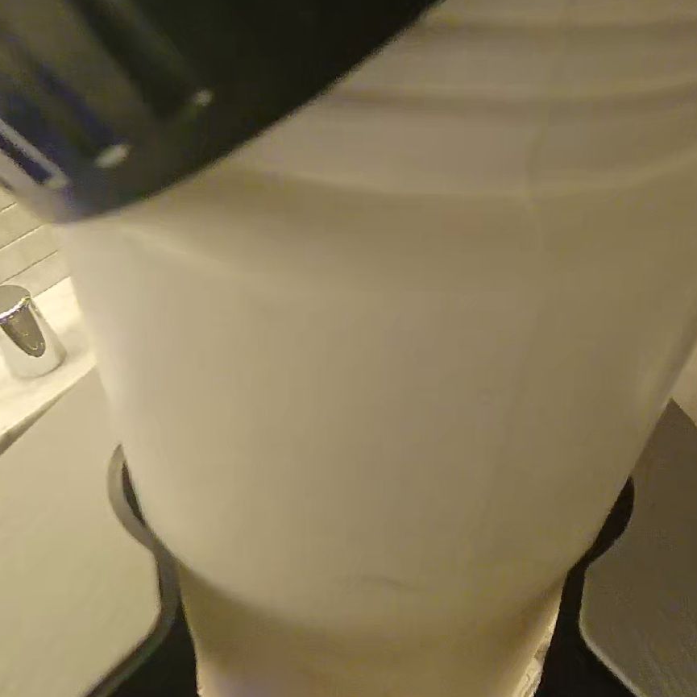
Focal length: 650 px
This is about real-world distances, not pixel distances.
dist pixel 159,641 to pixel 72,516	26 mm
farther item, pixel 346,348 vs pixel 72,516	pixel 72,516
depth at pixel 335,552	60 mm
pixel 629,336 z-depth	50 mm
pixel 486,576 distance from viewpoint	65 mm
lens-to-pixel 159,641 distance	68 mm
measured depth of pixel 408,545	59 mm
